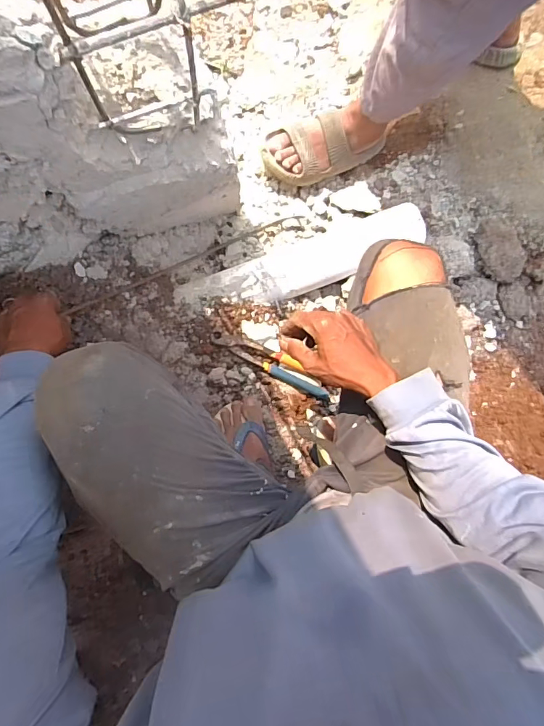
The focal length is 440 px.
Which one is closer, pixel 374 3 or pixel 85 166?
pixel 85 166

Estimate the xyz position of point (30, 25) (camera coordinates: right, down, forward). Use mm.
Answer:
(-182, -254, 335)

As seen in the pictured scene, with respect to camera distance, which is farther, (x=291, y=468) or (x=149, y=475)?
(x=291, y=468)

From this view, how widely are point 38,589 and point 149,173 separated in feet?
1.48

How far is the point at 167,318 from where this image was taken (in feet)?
2.29

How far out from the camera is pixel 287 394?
0.77m

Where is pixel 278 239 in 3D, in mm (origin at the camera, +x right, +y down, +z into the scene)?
(13, -258, 927)

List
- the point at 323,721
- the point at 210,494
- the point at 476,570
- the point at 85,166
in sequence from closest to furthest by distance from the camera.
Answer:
the point at 323,721, the point at 476,570, the point at 210,494, the point at 85,166

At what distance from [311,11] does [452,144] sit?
1.470ft

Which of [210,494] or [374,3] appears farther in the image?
[374,3]

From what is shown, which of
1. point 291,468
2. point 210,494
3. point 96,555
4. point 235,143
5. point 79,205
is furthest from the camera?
point 235,143

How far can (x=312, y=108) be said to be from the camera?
1000 millimetres

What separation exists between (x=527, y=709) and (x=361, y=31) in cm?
118.7

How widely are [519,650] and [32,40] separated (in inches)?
19.94

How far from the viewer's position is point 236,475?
1.514ft

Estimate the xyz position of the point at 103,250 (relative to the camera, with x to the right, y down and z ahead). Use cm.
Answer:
(-25.8, -17.3, 68.1)

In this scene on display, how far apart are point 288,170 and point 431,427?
2.176ft

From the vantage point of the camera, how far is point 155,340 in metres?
0.69

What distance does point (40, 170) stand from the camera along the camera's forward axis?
464 millimetres

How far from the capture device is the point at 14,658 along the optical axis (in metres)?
0.28

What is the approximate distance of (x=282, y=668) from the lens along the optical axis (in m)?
0.24

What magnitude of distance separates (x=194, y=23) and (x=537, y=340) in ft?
3.30

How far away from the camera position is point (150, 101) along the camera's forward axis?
1.596 ft
